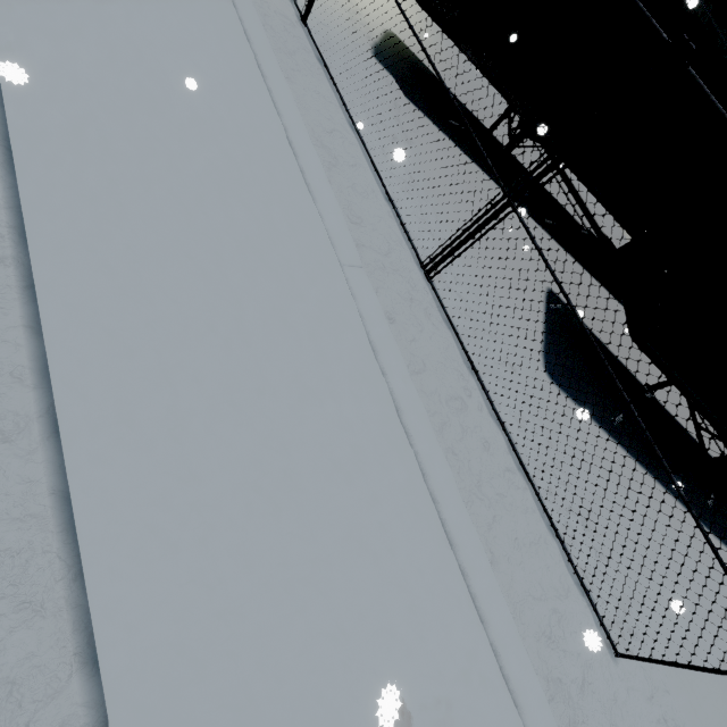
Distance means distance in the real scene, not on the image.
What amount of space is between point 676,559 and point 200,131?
9.21 m

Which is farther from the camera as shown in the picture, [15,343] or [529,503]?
[529,503]

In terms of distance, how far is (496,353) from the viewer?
5.28 metres

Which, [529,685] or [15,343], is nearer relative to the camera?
[15,343]

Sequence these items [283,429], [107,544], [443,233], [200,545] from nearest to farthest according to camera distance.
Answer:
[107,544] < [200,545] < [283,429] < [443,233]

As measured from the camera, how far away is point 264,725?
2.02 metres

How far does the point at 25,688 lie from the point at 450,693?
2.60m

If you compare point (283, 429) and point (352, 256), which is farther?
point (352, 256)

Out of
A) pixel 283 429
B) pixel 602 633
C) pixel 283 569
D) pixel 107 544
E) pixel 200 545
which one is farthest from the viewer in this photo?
pixel 602 633

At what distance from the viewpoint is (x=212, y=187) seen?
3389 mm

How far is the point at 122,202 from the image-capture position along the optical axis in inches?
111

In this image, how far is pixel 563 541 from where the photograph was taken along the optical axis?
14.1 feet

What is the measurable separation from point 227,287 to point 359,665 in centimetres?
293

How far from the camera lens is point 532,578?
386 cm

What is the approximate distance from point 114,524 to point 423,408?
8.69 feet

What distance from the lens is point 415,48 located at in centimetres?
955

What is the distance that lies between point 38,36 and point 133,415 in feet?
10.9

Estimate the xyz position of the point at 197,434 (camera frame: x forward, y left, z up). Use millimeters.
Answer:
(2439, 1117, -476)

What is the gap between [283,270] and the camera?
136 inches

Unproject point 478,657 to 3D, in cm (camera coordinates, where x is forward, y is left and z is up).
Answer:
(294, -93, -237)

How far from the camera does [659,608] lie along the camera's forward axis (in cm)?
521

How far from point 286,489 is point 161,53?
4.51 meters

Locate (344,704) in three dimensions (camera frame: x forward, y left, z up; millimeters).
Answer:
(2277, 117, -2139)
